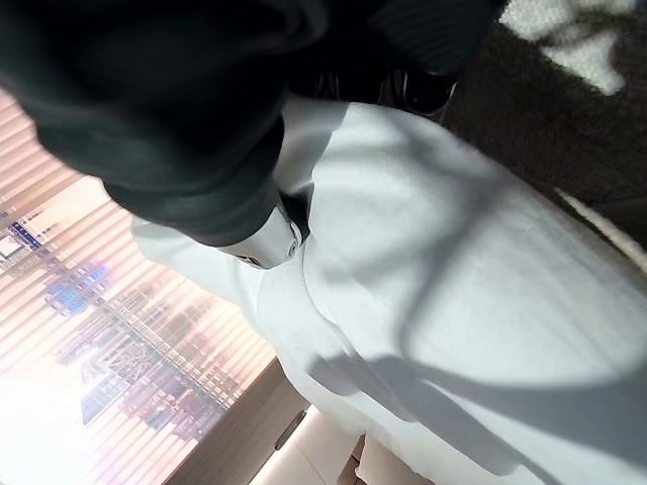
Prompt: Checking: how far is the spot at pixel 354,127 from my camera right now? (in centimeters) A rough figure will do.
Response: about 8 cm

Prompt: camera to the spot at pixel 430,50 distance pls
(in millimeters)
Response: about 69 mm

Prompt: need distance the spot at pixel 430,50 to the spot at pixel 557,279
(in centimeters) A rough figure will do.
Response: about 6 cm

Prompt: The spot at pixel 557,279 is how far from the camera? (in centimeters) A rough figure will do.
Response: about 7 cm

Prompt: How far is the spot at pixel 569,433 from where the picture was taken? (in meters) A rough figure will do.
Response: about 0.08 m

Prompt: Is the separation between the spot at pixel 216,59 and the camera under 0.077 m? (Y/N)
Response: Y

